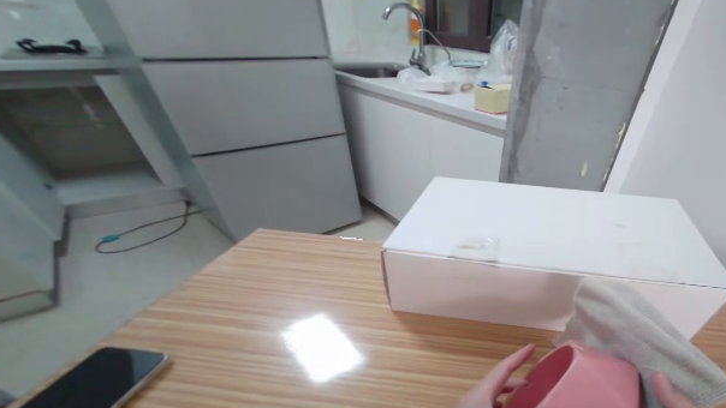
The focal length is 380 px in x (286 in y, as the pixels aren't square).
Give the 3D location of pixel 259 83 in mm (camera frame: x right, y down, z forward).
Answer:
(-298, -505, 1445)

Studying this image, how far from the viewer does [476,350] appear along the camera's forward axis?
1.182ft

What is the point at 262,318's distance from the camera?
0.473 meters

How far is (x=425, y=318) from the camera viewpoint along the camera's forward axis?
0.418 m

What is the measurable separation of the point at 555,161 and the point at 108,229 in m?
2.211

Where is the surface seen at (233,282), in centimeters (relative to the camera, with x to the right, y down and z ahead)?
(-15.7, 13.6, 54.2)

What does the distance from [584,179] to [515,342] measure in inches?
17.74

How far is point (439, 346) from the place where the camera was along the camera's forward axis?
377mm

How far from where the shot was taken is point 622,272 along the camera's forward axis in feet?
0.976

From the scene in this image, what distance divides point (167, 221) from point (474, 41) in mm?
1892

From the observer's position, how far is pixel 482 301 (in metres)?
0.375

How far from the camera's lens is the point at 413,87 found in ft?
4.190

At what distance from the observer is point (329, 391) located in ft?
1.187

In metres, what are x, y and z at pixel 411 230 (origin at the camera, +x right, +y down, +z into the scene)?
(0.052, 0.037, 0.407)

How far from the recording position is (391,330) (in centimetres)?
41.3

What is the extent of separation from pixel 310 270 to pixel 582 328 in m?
0.363

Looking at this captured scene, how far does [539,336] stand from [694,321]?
6.26 inches
